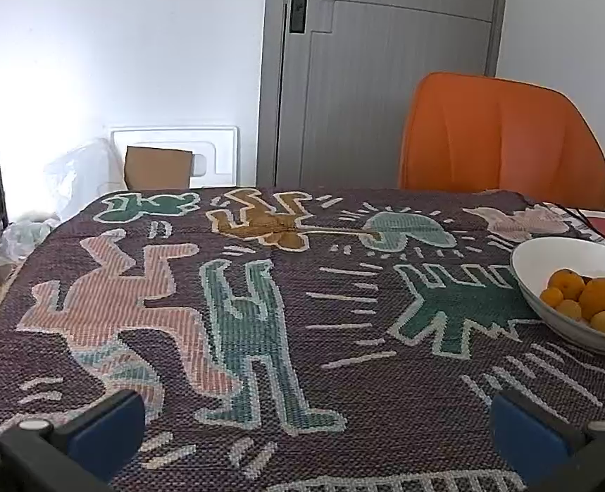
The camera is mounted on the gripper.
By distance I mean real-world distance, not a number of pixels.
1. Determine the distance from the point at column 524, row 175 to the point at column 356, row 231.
about 22.9 inches
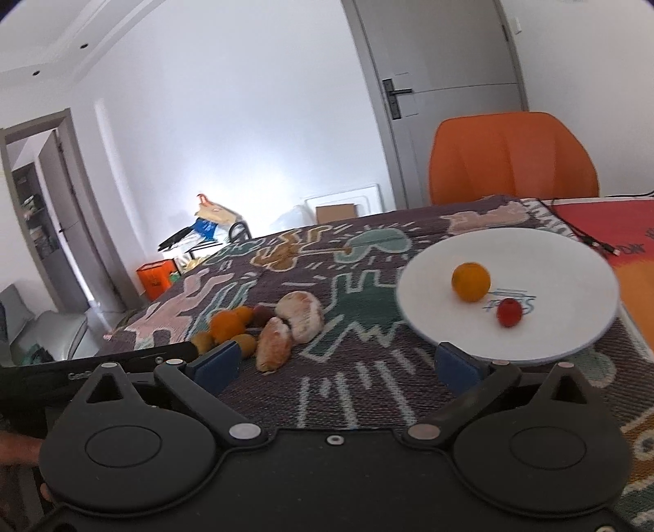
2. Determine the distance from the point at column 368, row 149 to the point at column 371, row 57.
about 21.5 inches
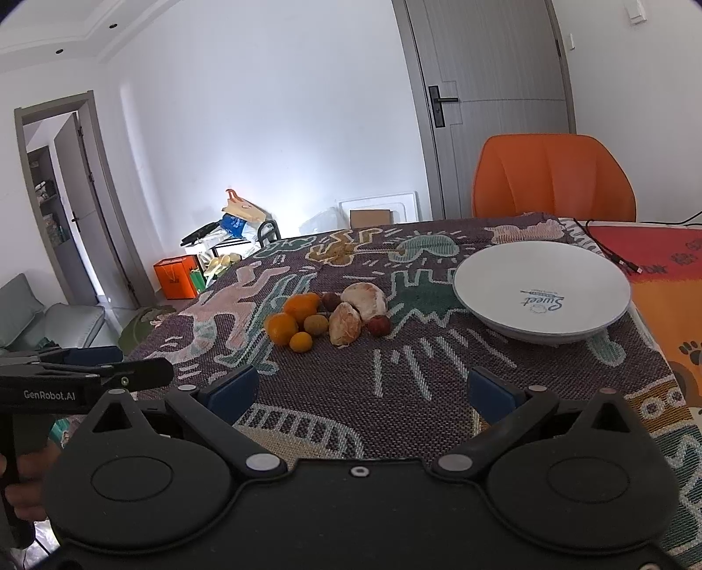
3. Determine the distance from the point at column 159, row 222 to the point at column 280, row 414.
about 108.7 inches
